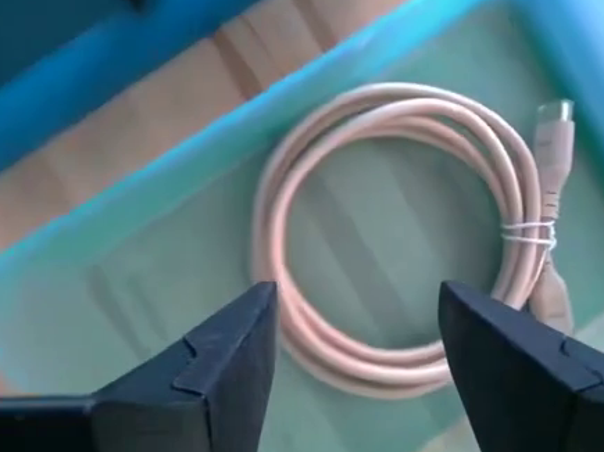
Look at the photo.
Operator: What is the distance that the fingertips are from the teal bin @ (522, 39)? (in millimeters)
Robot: roughly 177 mm
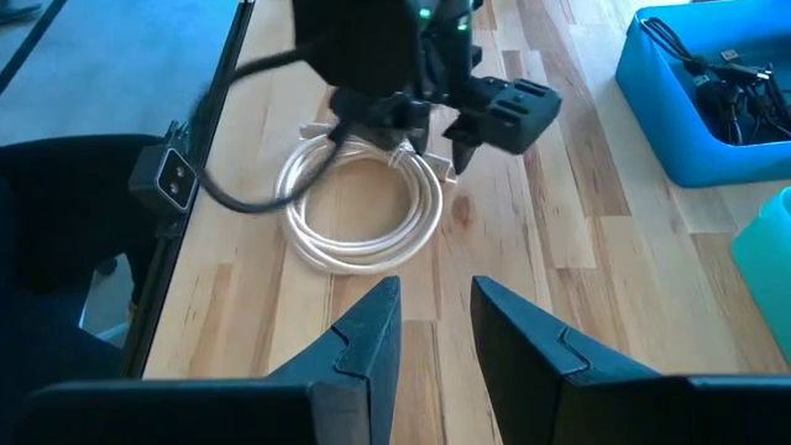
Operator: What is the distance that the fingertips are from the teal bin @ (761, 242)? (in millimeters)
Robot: roughly 331 mm
